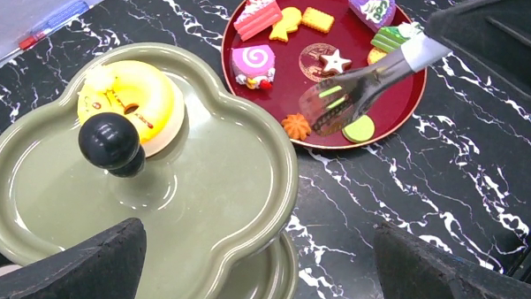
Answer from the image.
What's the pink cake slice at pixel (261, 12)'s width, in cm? 4 cm
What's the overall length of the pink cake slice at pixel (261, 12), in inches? 3 in
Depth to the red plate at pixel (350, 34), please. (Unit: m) 0.60 m
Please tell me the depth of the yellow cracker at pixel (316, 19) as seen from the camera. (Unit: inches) 23 in
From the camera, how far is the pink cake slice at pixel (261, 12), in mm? 558 mm
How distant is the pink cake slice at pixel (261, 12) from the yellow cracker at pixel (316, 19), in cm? 9 cm
